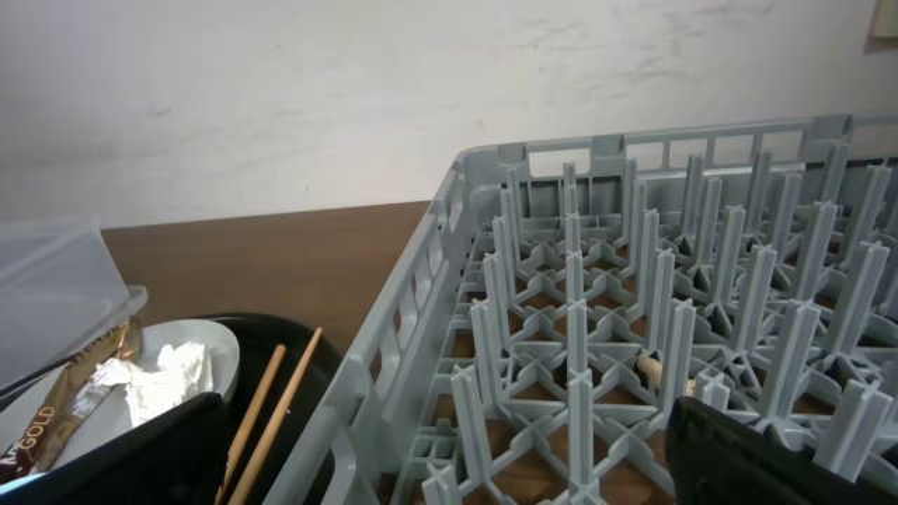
**Determine if the end effector, advanced 10 inches along its pointing direction, would still be short of the white tissue. Return a boolean.**
false

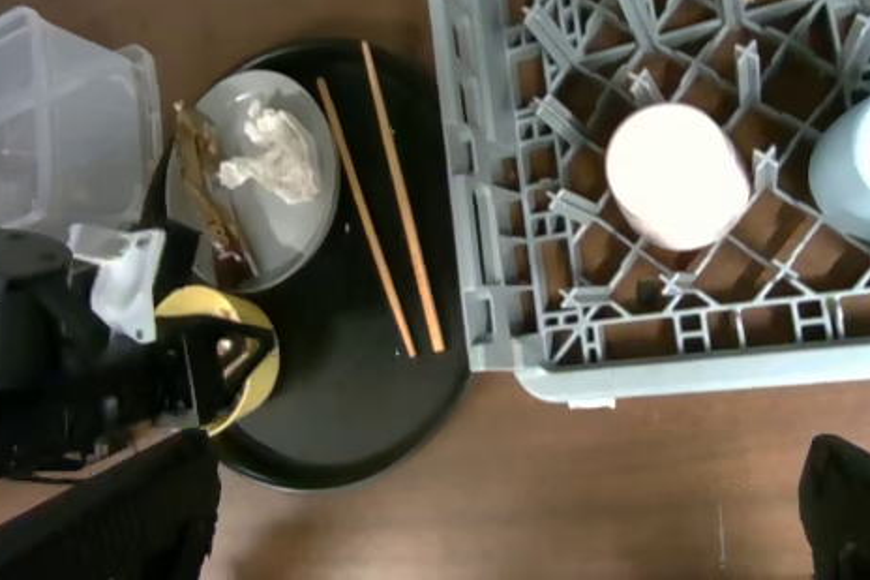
**Determine if the end effector, advanced 7 inches along its pointing direction, would still be short of the wooden chopstick at 330,107. Return a boolean.**
true

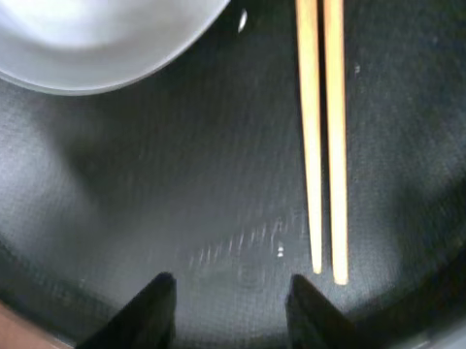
**Determine if the end effector, advanced 2 inches along its pointing direction, would still be short of the wooden chopstick at 313,171. Return a boolean.**
true

